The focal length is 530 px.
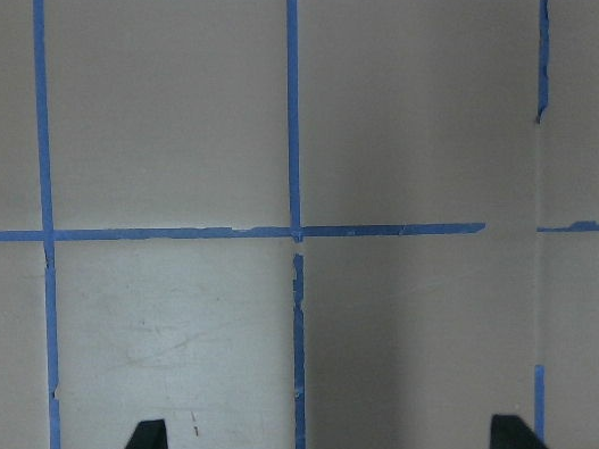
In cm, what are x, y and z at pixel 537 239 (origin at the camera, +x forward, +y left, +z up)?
(52.7, -23.4, -1.5)

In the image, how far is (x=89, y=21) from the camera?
1.650ft

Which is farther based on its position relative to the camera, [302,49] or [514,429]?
[302,49]

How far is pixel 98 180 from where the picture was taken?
1.656 feet

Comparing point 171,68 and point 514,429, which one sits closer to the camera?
point 514,429

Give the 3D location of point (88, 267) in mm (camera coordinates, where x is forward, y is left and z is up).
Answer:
(505, 205, -42)

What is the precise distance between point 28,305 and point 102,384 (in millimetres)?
106

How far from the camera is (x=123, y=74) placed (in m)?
0.51

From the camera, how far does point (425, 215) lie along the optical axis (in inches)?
20.53

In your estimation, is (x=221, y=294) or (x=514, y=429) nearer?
(x=514, y=429)

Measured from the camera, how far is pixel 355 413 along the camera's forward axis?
0.52 metres

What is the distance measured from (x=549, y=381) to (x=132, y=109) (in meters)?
0.49

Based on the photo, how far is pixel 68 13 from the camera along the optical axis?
502 mm

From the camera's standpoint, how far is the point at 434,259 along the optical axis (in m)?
0.52

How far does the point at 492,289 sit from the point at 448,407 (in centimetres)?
12.6

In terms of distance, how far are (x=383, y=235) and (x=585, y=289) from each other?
20.9 cm

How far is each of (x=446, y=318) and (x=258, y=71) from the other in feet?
1.00

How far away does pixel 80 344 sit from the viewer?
1.657ft

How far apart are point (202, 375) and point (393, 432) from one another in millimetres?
198

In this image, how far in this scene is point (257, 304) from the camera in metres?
0.51

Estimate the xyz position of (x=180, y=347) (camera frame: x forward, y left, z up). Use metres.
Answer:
(0.510, 0.117, -0.120)
